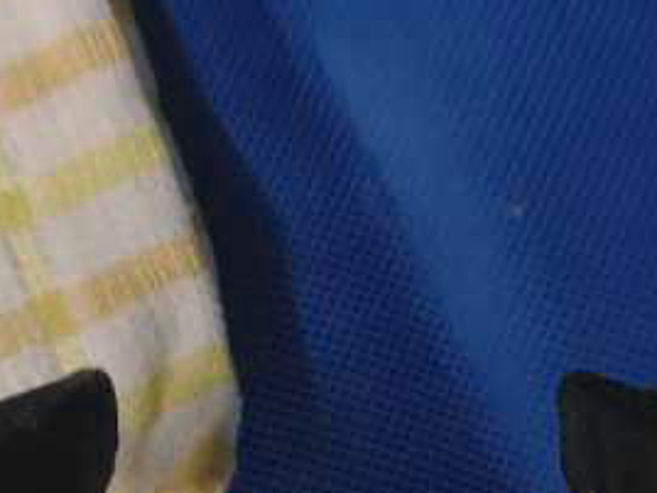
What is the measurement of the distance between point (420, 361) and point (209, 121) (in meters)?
0.042

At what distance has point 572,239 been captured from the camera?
0.678 feet

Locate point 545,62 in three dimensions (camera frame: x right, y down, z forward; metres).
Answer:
(0.029, -0.024, 0.212)

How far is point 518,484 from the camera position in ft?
0.659

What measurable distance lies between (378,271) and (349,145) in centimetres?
1.7

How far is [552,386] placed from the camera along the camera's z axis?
0.666 feet

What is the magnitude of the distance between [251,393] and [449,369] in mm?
26

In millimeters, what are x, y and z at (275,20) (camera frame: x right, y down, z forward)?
(-7, -30, 214)

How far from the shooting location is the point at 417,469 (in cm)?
20.1

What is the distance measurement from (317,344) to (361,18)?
44mm

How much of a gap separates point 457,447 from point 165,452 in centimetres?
3.7

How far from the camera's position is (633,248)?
20.6 centimetres

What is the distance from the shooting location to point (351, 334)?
0.205 meters

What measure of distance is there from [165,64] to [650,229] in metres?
0.067

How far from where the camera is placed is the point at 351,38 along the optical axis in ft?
0.699

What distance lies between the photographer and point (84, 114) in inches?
8.14

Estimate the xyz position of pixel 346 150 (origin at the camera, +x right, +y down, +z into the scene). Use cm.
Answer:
(0.2, -1.2, 21.0)

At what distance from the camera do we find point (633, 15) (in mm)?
213
